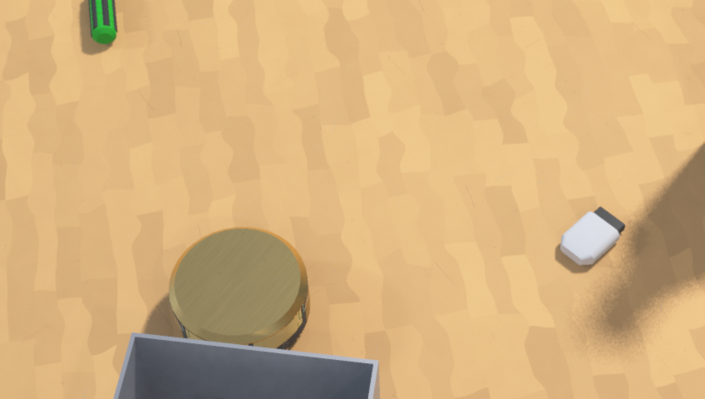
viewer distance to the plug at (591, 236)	85 cm
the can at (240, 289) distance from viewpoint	81 cm
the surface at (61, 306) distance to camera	85 cm
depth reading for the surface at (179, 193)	90 cm
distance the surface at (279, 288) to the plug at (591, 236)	20 cm
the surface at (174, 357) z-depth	77 cm
